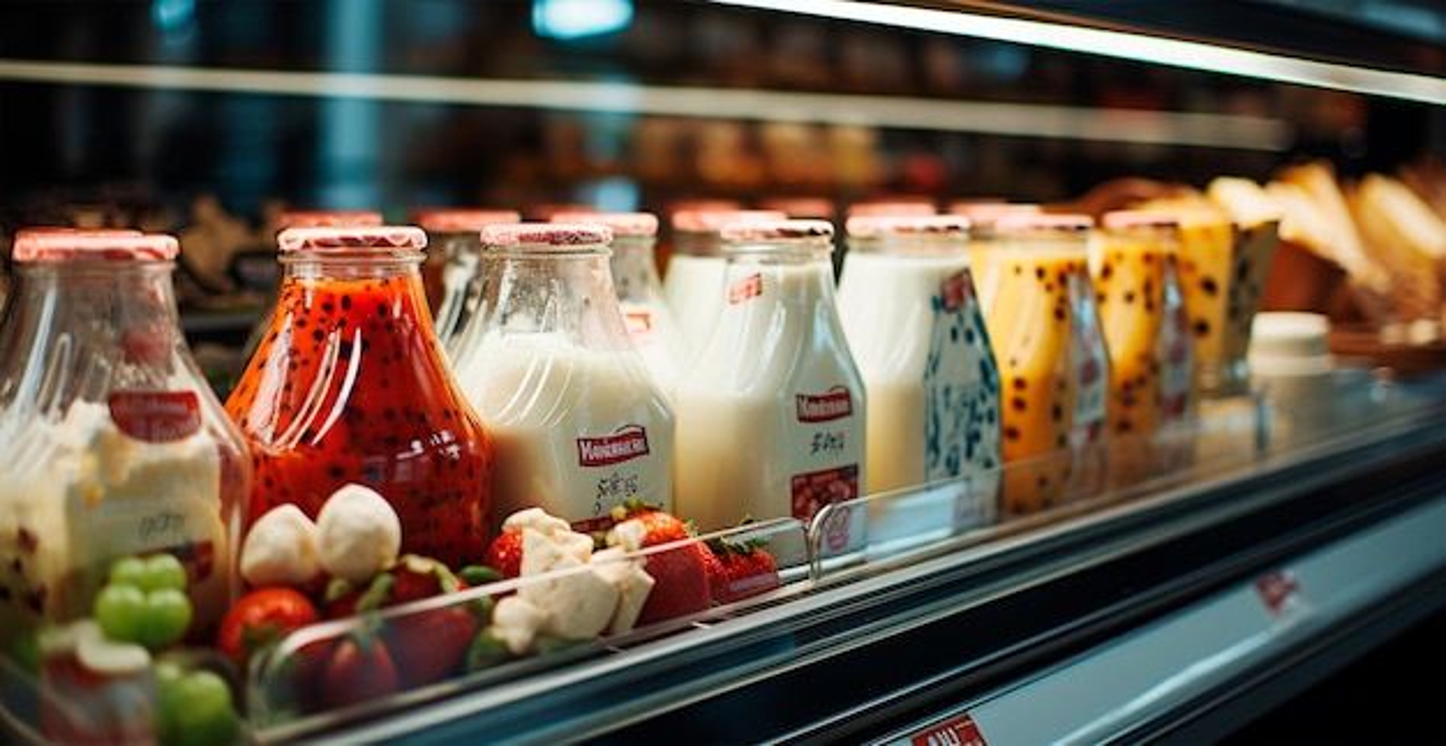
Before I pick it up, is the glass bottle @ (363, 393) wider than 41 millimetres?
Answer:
Yes.
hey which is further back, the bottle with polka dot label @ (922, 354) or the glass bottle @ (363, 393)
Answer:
The bottle with polka dot label.
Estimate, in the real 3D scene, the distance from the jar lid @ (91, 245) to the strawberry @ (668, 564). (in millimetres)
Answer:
About 248 millimetres.
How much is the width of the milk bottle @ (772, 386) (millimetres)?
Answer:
About 83 millimetres.
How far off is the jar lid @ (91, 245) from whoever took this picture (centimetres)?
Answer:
About 79.6 centimetres.
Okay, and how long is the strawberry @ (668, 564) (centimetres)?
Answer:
About 4.5 centimetres.
